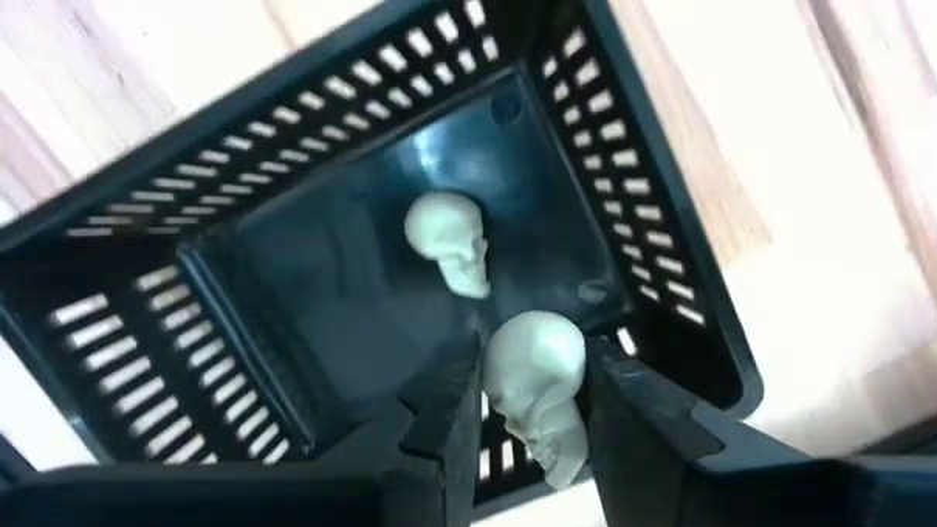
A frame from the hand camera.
To get my fingers lined up with the pale skull @ (536,380), which way and how far do I move sideways? Tell me briefly.
Around 2 mm to the left.
i need the depth for the pale skull @ (536,380)
Tell me briefly.
Somewhere near 98 mm.
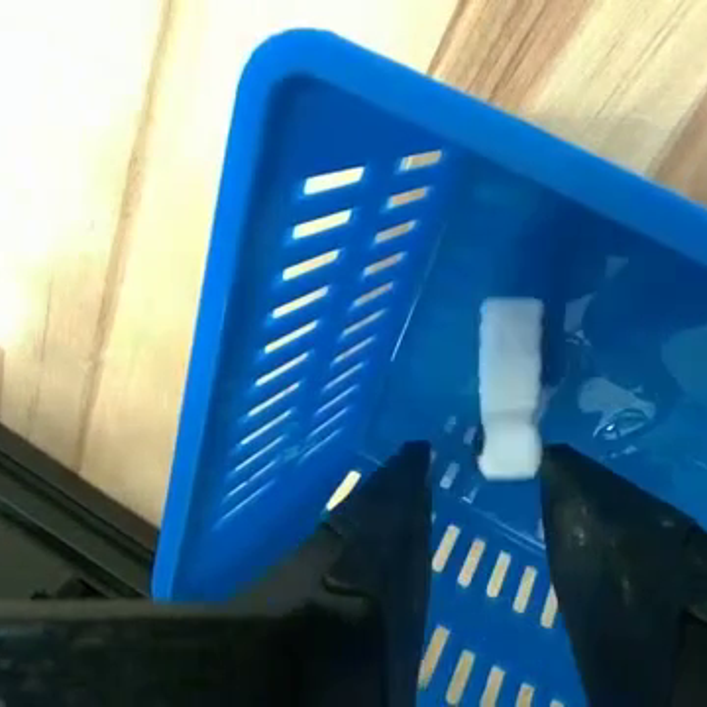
To get my fingers lined up with the blue tray @ (326,256), which way and how far do I move sideways? Tell me briefly.
Around 27 mm to the left.
i need the depth for the white trinket @ (507,385)
Tell me briefly.
Somewhere near 126 mm.
